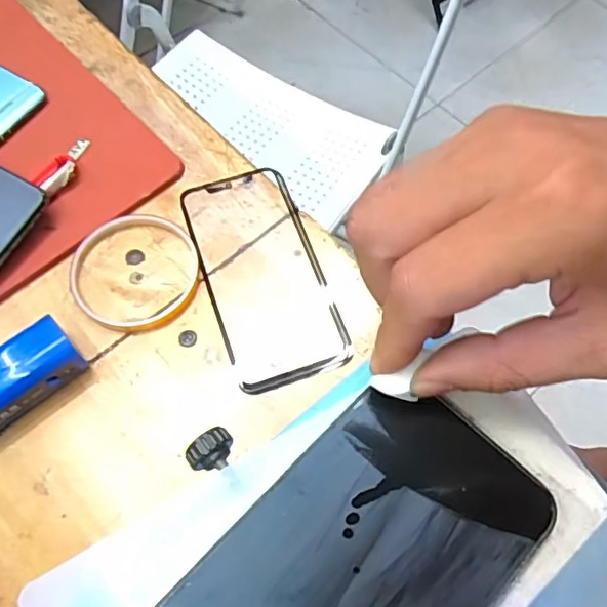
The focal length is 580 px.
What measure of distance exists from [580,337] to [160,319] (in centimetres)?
26.2

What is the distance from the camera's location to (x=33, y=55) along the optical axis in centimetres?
44.9

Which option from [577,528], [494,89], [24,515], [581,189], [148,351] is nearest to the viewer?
[581,189]

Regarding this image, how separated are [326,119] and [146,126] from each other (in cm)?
43.0

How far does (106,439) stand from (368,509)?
0.20m

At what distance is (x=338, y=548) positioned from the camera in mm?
190

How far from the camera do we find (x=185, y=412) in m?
0.35

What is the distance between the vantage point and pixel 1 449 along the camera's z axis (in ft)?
1.09

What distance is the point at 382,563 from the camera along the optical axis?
0.619 feet

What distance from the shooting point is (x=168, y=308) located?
0.38 m

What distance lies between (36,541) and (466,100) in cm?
129.8

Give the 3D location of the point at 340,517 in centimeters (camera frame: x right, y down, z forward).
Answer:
(1.2, 7.1, 19.5)

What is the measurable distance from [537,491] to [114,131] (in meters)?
0.37

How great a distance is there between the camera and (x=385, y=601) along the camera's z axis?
0.18 metres

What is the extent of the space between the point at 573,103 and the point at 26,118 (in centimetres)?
130.7

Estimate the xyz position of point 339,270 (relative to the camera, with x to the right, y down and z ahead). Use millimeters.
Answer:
(24, -22, 388)

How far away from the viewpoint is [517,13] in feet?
4.94

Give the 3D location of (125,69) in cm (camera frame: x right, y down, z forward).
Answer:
(-14.0, -18.4, 45.9)

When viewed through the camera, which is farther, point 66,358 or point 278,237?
point 278,237

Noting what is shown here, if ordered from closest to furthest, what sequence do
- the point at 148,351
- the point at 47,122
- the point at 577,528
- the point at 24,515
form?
the point at 577,528
the point at 24,515
the point at 148,351
the point at 47,122

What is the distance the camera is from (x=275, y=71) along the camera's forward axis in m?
1.37

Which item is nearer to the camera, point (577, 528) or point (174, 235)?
point (577, 528)

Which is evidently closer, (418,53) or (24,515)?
(24,515)
